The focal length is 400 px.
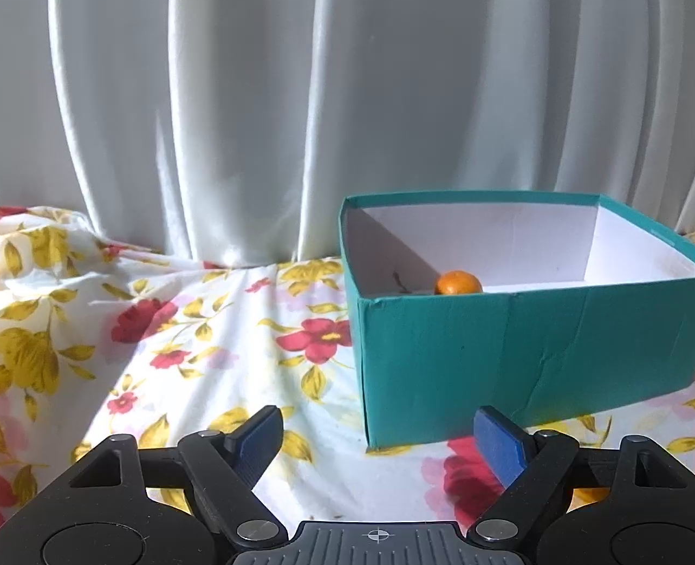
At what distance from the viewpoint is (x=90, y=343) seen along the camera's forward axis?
343mm

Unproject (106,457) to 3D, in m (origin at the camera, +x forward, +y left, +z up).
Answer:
(0.079, 0.060, -0.041)

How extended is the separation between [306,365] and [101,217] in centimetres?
35.5

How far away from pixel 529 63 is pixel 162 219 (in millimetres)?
510

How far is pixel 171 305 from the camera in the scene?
0.44 m

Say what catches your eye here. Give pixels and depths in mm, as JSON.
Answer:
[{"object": "teal cardboard box", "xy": [527, 348], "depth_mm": 209}, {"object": "floral sheet", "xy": [132, 337], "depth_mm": 384}]

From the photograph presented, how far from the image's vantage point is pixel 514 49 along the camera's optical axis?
0.41m

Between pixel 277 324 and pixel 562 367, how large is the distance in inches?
10.20

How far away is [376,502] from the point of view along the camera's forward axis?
0.678ft

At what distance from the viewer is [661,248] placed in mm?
293

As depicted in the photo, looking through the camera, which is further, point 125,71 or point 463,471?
point 125,71

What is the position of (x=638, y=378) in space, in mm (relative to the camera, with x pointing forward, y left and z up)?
(231, -210, -66)

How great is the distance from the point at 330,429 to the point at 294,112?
341 mm

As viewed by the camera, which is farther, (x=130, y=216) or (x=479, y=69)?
(x=130, y=216)

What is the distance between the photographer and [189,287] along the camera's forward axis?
0.47 meters

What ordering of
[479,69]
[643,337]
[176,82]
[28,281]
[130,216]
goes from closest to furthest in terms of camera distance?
1. [643,337]
2. [28,281]
3. [176,82]
4. [479,69]
5. [130,216]

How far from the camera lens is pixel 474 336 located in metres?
0.20

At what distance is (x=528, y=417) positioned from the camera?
0.783 feet
